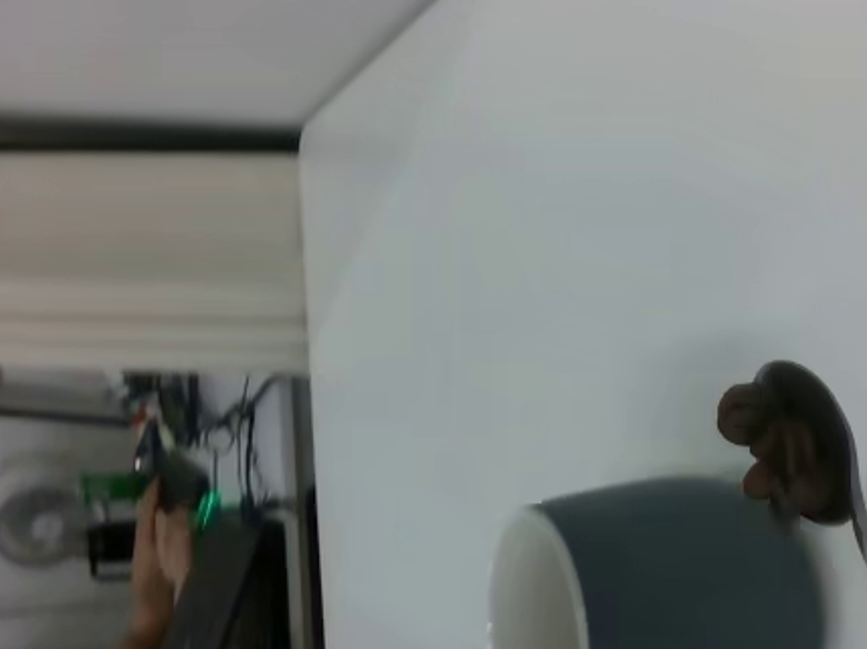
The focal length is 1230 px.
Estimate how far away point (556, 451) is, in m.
0.563
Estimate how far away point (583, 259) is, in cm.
52.8
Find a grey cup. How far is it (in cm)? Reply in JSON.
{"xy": [655, 611], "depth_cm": 36.0}
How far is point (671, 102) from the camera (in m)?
0.456
